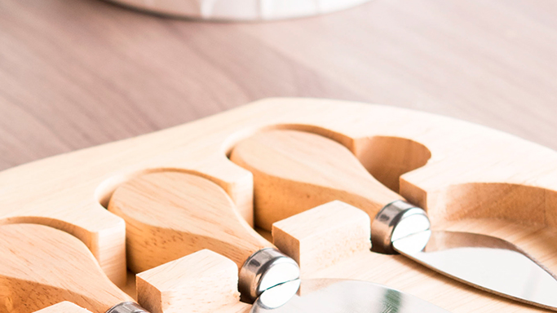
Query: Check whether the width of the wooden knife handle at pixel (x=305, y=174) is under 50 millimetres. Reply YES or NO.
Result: YES
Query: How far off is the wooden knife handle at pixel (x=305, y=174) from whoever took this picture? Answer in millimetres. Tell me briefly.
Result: I'd say 590 millimetres.
